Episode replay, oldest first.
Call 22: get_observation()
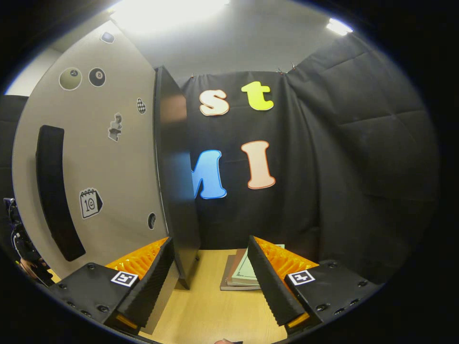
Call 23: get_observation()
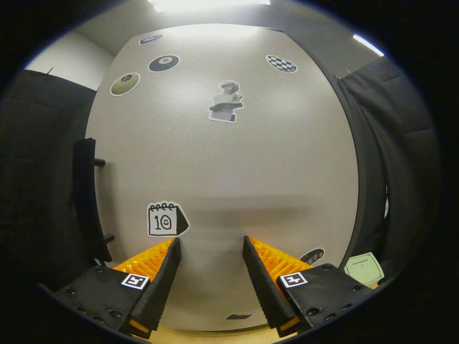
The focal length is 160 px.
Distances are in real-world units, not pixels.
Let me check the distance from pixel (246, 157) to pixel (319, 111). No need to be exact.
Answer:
5in
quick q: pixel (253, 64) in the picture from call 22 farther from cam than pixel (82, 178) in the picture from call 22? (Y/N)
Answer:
Y
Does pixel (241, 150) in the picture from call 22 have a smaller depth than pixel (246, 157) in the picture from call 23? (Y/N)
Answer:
N
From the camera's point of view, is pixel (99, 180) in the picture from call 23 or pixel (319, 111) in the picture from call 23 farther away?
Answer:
pixel (319, 111) in the picture from call 23
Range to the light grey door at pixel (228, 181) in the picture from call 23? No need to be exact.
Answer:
6in
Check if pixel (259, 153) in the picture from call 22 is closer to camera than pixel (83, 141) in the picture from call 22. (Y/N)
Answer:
N
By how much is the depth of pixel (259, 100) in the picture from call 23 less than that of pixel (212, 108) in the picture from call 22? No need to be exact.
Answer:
29in
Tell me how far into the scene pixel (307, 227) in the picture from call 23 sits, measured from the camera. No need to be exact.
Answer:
6in
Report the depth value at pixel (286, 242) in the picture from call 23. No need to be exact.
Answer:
6in
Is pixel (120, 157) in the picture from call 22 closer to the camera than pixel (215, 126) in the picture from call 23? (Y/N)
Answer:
N
